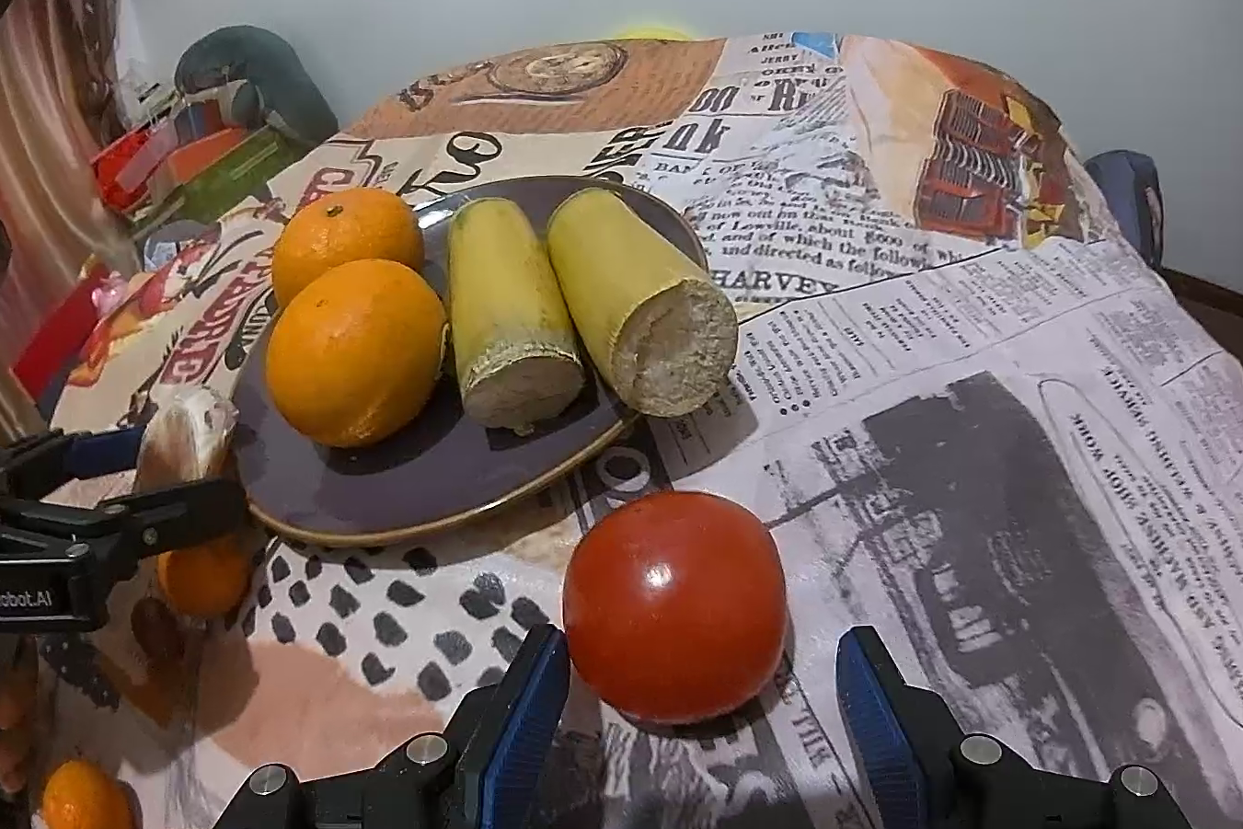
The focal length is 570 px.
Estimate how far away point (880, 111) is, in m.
0.278
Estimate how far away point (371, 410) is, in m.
0.145
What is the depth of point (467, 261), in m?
0.168
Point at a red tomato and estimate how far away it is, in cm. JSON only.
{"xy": [672, 591], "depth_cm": 10.2}
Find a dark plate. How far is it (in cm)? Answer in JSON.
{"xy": [442, 470], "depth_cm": 15.4}
